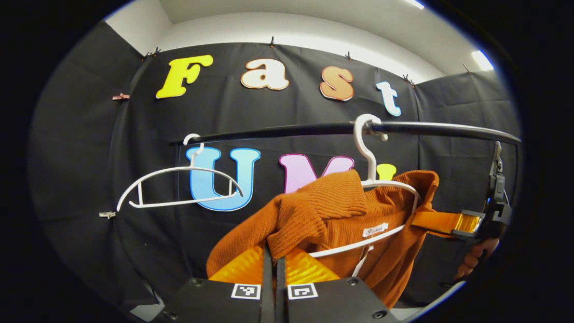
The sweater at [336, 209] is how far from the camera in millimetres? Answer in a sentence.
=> Its depth is about 138 millimetres.
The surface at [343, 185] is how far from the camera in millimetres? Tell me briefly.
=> 159 millimetres or so.
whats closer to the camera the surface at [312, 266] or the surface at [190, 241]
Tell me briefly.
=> The surface at [312, 266], I think.
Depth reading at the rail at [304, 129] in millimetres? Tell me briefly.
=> Roughly 230 millimetres from the viewpoint.
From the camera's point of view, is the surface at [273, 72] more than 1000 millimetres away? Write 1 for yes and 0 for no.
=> 0
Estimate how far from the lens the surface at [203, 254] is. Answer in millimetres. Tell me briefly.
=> Maybe 630 millimetres.
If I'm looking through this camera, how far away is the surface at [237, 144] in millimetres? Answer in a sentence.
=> It's roughly 709 millimetres from the lens.
